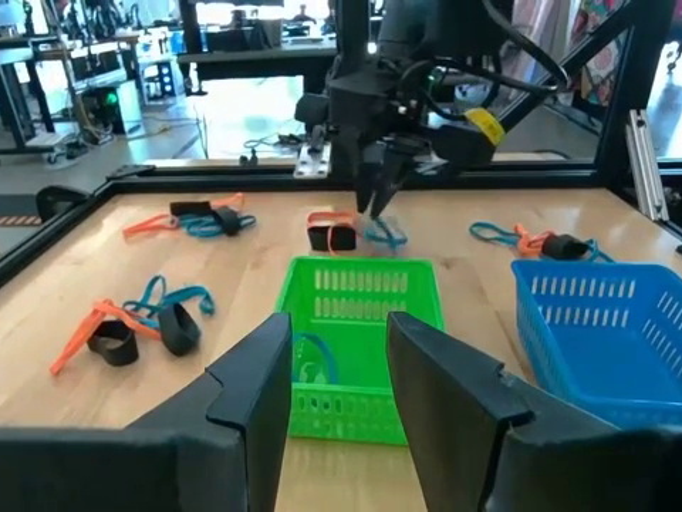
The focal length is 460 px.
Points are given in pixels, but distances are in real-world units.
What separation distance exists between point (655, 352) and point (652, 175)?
0.338 m

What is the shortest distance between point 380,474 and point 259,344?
8.56 inches

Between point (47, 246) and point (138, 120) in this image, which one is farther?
point (138, 120)

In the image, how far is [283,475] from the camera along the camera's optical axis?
266mm

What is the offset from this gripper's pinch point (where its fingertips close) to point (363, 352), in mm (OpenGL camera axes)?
(16, -55, -254)

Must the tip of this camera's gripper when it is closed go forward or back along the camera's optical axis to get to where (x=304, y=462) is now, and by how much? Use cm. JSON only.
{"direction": "forward", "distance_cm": 16.4}

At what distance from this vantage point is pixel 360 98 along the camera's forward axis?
14.56 inches

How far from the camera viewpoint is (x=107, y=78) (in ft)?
13.003

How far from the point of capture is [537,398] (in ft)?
0.223

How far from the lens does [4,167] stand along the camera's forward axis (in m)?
3.487

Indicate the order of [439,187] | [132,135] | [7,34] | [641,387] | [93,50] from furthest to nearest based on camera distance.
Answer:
[132,135] → [93,50] → [7,34] → [439,187] → [641,387]

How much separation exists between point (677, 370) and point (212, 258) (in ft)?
1.362

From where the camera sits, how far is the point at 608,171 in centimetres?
66.7

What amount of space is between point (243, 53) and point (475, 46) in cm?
98.3

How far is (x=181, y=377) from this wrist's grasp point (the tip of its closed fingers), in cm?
26.6

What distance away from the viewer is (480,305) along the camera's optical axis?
423 mm

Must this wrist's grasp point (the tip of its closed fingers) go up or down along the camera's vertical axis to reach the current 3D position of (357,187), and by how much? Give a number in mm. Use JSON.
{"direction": "up", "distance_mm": 87}

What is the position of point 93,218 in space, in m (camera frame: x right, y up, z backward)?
(-0.341, 0.052, -0.604)

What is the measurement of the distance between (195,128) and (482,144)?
14.066 ft

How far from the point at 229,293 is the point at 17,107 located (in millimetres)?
4211

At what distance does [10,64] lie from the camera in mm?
3413

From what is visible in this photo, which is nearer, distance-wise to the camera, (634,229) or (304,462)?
(304,462)

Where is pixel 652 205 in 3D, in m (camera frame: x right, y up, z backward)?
(0.375, 0.061, -0.590)

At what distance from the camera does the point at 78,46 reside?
367.8cm

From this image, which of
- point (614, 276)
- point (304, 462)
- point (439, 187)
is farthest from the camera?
point (439, 187)

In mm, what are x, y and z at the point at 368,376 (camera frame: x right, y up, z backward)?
(19, -88, -341)

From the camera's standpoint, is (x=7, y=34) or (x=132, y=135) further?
(x=132, y=135)
